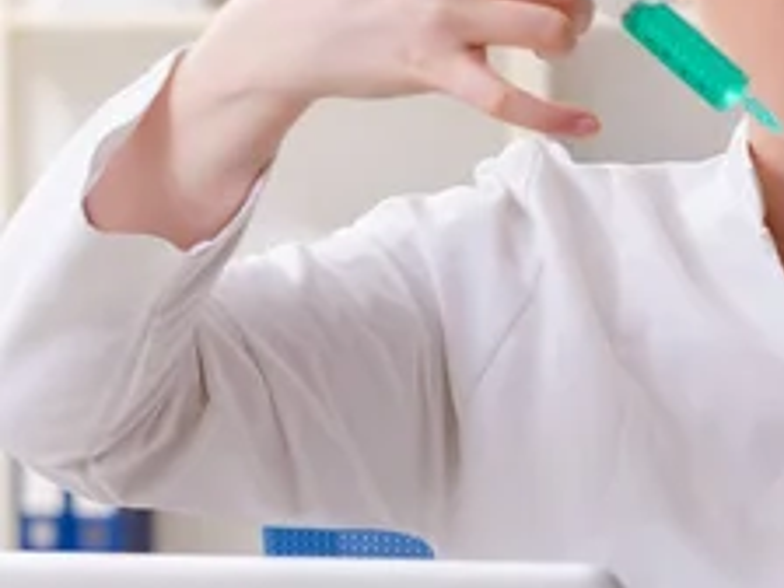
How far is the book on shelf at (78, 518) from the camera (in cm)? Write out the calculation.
Edges: (15, 513), (151, 516)
Physical size ≈ 18.9 cm
Size in pixels = √((151 - 15)² + (516 - 513)²) = 136 px
Focal length ≈ 2940 px
Distance from the camera = focal length · physical size / size in pixels = 2940 · 18.9 / 136 = 408.6 cm
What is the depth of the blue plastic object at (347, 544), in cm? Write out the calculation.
Edges: (261, 541), (431, 547)
Physical size ≈ 10.3 cm
Size in pixels = √((431 - 261)² + (547 - 541)²) = 170 px
Distance from the camera = focal length · physical size / size in pixels = 2940 · 10.3 / 170 = 178.1 cm
